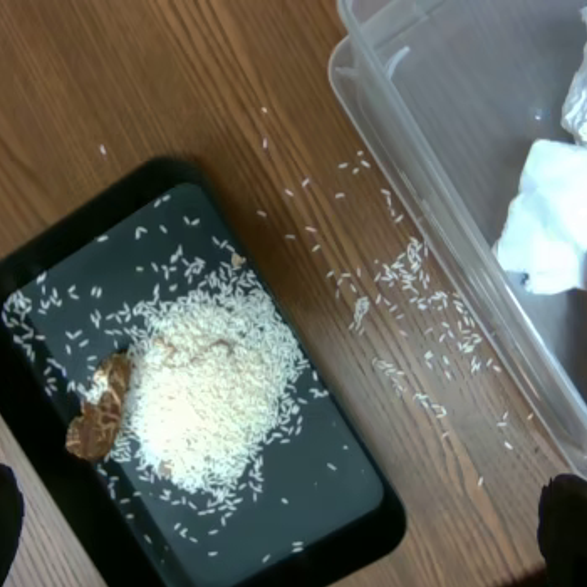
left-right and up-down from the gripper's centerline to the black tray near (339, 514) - 1.4 inches to the right and 8.3 inches down
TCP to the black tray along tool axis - 7.5 inches
